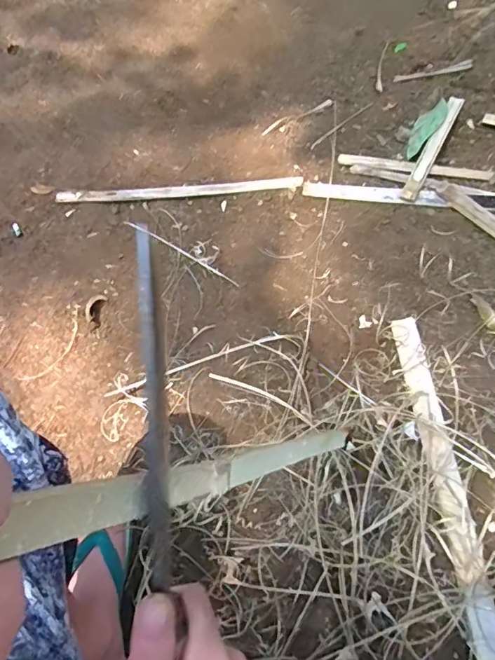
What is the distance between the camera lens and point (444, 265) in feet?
2.730

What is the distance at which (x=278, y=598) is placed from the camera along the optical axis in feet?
2.112

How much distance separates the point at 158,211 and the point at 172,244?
92mm

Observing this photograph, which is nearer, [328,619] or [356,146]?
[328,619]

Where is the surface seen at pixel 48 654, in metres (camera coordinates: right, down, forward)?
(-0.164, 0.269, 0.410)

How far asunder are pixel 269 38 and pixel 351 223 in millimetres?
552

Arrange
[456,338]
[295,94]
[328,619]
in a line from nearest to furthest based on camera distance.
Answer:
[328,619] < [456,338] < [295,94]

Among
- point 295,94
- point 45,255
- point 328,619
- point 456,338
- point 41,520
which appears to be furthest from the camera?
point 295,94

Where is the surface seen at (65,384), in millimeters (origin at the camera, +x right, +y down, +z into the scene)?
(-296, 88, 806)

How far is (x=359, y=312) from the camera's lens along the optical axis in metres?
0.832

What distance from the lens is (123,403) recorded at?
0.787 meters

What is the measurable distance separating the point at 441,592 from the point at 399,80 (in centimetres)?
93.2

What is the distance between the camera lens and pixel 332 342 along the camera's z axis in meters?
0.822

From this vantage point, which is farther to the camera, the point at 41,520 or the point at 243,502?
the point at 243,502

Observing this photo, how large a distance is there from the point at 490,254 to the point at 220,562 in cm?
64.9

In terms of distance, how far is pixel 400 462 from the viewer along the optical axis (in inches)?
27.92

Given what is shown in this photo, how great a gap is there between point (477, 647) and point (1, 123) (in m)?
1.259

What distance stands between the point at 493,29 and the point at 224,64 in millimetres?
552

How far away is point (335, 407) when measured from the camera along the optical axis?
0.765 m

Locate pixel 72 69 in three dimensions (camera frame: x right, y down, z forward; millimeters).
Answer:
(-406, -606, 1149)

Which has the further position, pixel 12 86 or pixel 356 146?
pixel 12 86

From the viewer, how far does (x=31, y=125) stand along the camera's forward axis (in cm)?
107.2

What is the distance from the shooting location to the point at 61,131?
1.058 meters
